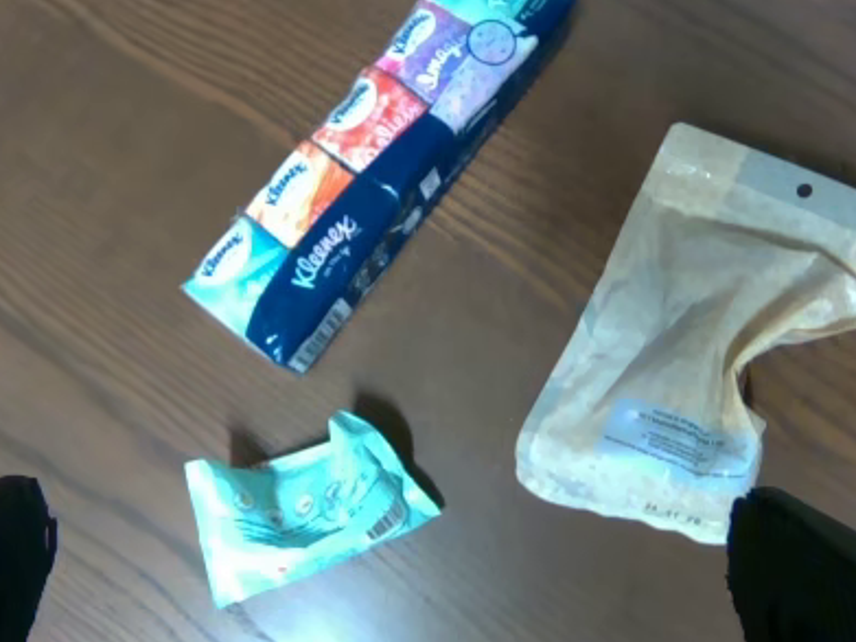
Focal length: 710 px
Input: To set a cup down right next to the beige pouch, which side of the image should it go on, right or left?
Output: right
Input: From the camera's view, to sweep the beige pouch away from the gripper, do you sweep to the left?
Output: no
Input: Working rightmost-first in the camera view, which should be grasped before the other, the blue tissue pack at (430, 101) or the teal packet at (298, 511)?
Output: the blue tissue pack
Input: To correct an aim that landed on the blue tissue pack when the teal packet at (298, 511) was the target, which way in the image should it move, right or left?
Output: left
